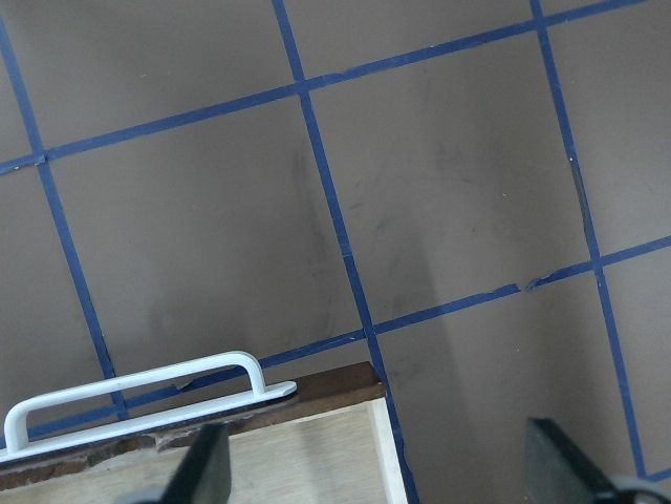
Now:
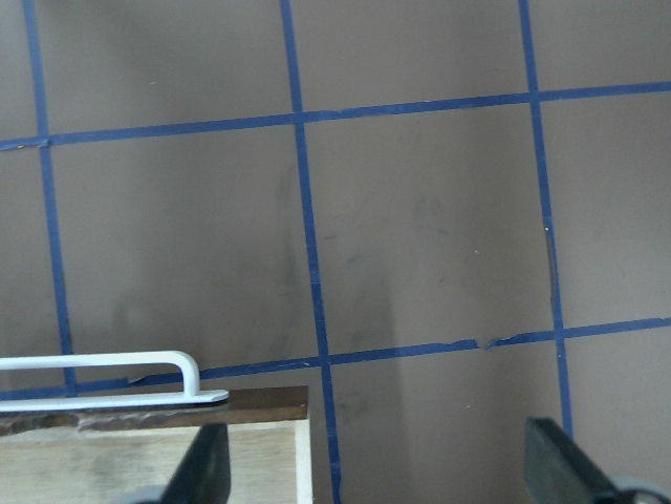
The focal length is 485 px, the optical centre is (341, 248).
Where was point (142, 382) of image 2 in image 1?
[190, 387]
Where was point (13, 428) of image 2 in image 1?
[89, 462]
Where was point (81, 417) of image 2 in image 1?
[156, 437]
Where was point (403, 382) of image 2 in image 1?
[451, 338]
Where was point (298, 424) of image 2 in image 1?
[375, 402]
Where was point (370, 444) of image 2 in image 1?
[428, 404]
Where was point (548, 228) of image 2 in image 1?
[572, 158]
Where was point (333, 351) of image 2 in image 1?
[377, 320]
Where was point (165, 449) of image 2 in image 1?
[238, 450]
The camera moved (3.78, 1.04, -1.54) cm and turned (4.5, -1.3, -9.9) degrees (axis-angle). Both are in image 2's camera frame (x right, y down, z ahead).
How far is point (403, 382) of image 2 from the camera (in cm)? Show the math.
Same point in image 1: (451, 338)
Lens distortion: small
Corrected for the turn = (451, 338) rotated by (-4.5, 1.3, 9.9) degrees = (444, 398)
Disparity in x = 444 - 403 = 41 px
Pixels from centre = 444 - 341 = 103 px
Depth = (focal length · move right - pixels from centre · move ahead) / disparity = (485 · 3.78 - 103 · (-1.54)) / 41 = (1833.3 - (-158.62)) / 41 = 1991.92 / 41 = 48.6 cm
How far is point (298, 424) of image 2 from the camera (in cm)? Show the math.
Same point in image 1: (375, 402)
Lens distortion: small
Corrected for the turn = (375, 402) rotated by (-4.5, 1.3, 9.9) degrees = (356, 450)
Disparity in x = 356 - 298 = 58 px
Pixels from centre = 356 - 341 = 15 px
Depth = (focal length · move right - pixels from centre · move ahead) / disparity = (485 · 3.78 - 15 · (-1.54)) / 58 = (1833.3 - (-23.1)) / 58 = 1856.4 / 58 = 32.0 cm
